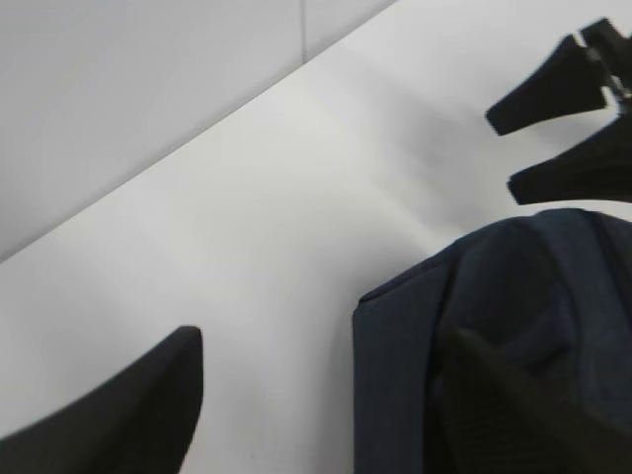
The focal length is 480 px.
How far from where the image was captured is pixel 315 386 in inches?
11.98

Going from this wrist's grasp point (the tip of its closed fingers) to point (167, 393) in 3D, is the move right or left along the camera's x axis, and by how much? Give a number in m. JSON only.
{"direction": "left", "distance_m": 0.031}

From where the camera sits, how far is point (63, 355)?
316 millimetres

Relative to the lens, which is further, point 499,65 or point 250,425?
point 499,65

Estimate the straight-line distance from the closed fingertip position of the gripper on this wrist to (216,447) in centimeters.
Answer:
20.2

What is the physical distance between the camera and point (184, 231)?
0.36 meters

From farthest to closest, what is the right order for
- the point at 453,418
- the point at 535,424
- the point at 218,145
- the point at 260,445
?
the point at 218,145 → the point at 260,445 → the point at 453,418 → the point at 535,424

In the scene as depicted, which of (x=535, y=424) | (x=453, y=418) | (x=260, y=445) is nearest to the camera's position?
(x=535, y=424)

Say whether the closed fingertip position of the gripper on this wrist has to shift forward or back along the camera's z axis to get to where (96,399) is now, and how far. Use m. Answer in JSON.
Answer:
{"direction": "back", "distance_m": 0.039}

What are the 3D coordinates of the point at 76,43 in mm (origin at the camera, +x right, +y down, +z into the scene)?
(-143, -106, 294)

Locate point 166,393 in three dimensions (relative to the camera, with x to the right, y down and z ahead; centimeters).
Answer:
(-2.8, 3.3, 9.3)

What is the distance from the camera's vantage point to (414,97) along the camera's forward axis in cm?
43.0

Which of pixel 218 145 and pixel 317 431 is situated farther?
pixel 218 145

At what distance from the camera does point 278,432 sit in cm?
29.1

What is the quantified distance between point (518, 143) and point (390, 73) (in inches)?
5.04

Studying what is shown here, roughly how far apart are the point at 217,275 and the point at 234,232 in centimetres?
3.6

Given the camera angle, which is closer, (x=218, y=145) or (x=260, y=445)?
(x=260, y=445)

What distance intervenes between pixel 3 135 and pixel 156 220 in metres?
0.11

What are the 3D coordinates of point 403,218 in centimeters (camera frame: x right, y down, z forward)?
(6.7, -0.2, 37.2)

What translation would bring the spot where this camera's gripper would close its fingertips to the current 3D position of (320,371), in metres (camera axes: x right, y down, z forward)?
(0.000, 0.061, 0.190)

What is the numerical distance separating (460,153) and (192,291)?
0.24 m

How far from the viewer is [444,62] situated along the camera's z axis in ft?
1.48

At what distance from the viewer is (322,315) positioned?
32.9cm

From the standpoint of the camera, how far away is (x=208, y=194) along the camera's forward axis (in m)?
0.38

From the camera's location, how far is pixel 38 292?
337 millimetres

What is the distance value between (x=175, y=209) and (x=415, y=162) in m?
0.19

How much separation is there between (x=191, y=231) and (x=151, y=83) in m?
0.11
